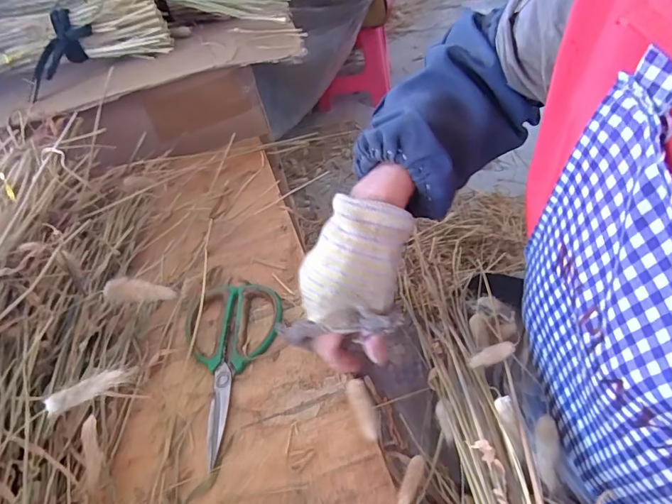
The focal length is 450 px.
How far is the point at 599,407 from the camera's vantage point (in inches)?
9.00

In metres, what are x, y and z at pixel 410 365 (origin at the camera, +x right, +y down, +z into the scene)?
(0.069, 0.105, 0.415)

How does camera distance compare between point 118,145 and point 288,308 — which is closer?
point 288,308

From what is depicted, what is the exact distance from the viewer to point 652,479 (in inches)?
8.16

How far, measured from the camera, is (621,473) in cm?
23.0

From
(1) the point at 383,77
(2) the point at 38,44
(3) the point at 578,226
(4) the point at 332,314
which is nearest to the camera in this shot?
(3) the point at 578,226

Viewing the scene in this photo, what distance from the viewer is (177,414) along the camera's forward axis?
36.3 centimetres

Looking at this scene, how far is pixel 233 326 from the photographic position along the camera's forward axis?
1.353ft

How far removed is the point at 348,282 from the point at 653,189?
0.196 m

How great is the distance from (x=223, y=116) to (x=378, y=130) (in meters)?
0.363

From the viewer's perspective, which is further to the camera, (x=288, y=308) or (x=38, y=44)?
(x=38, y=44)

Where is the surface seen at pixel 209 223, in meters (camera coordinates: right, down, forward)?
(-0.143, -0.033, 0.508)

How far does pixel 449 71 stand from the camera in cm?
37.7

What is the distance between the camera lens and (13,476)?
30.8 cm

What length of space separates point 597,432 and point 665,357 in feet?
0.291

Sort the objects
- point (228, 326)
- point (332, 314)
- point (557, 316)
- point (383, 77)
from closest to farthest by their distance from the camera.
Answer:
point (557, 316), point (332, 314), point (228, 326), point (383, 77)

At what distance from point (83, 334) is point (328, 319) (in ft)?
0.695

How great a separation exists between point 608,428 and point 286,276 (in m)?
0.298

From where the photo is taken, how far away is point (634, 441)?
0.686 ft

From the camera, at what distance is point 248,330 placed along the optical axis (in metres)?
0.408

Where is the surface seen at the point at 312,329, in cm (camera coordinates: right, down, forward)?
(-1.7, 5.9, 33.7)

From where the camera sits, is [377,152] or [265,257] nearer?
[377,152]

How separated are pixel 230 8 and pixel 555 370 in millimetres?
595
